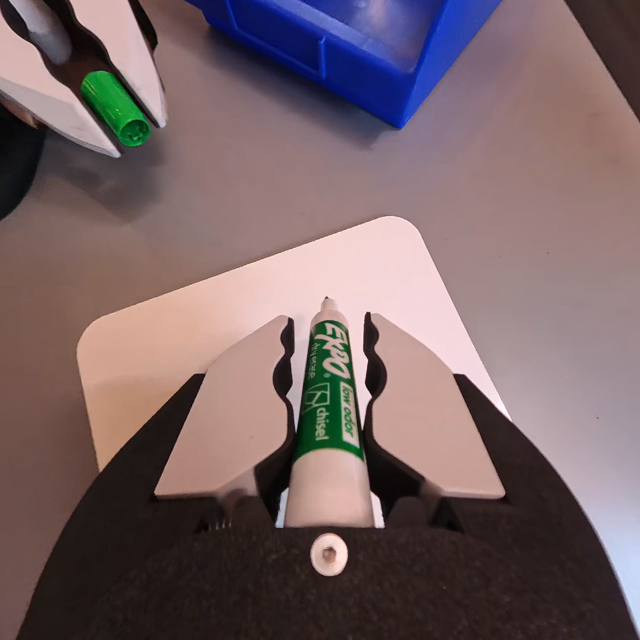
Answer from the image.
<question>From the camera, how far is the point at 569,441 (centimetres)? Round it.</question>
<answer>17</answer>
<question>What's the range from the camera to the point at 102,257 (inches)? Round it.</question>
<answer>8</answer>
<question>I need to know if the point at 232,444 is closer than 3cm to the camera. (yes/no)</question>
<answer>no</answer>
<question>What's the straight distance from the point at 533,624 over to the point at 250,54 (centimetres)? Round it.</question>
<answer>34</answer>
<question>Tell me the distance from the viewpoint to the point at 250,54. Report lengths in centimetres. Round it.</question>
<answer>26</answer>
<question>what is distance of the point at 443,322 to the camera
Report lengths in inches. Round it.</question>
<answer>7</answer>
